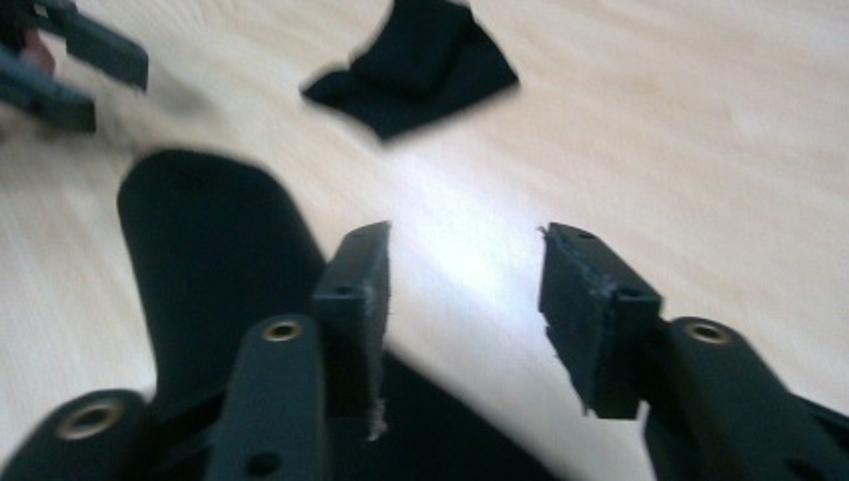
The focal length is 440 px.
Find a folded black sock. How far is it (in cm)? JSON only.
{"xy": [417, 65], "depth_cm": 23.5}
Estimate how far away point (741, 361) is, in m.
0.061
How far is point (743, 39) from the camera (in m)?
0.256
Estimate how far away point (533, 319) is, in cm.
17.3
